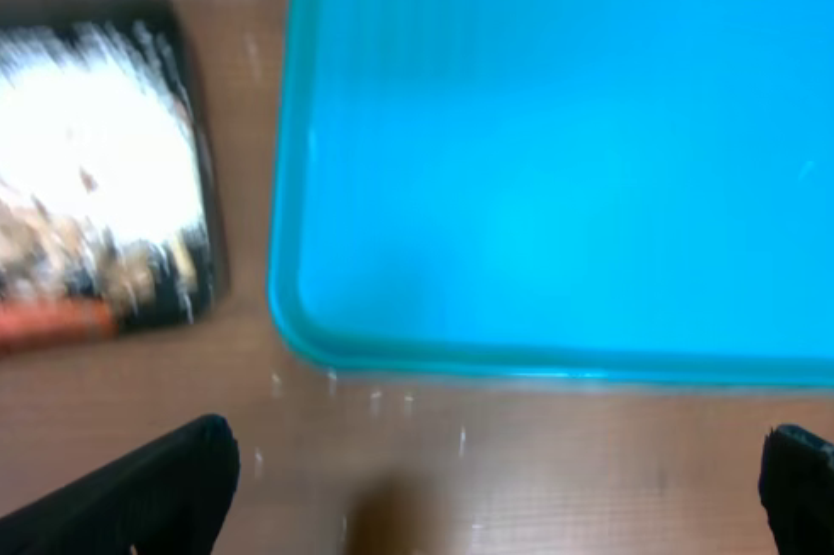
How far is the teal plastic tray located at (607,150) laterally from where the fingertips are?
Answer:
Just about 6.7 cm to the right.
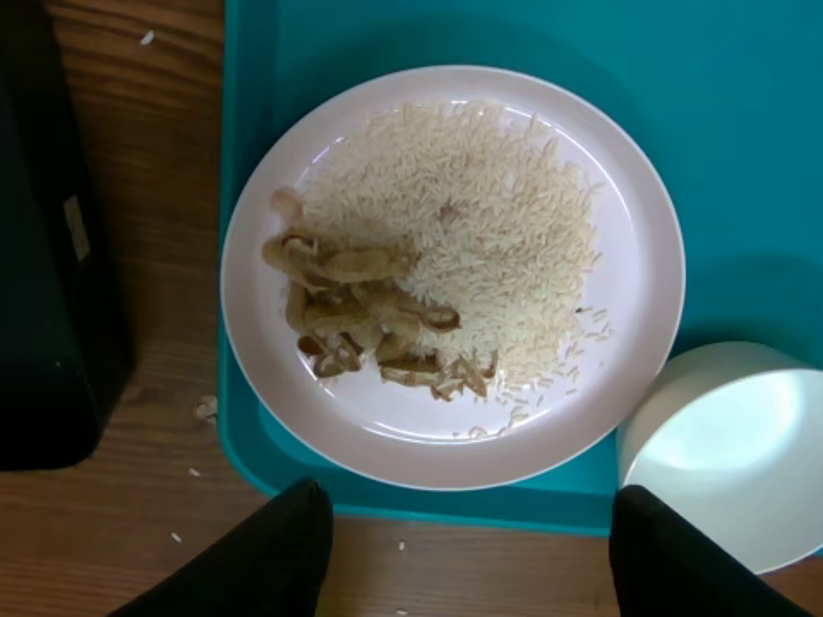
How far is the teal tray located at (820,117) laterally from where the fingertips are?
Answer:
Just about 14.1 cm to the right.
